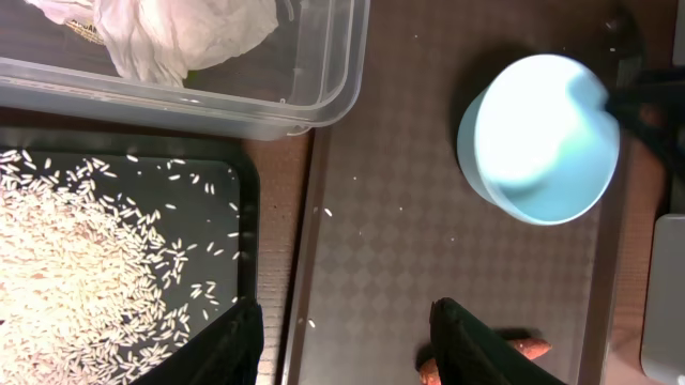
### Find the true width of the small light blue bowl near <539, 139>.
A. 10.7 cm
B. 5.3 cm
A.

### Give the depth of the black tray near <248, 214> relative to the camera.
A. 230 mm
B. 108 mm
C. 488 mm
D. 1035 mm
A.

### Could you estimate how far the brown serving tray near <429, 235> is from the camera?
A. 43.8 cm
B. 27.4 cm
B.

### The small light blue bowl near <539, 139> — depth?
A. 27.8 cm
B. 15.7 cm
A.

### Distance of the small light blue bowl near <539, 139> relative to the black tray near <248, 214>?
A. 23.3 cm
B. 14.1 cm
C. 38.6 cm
A.

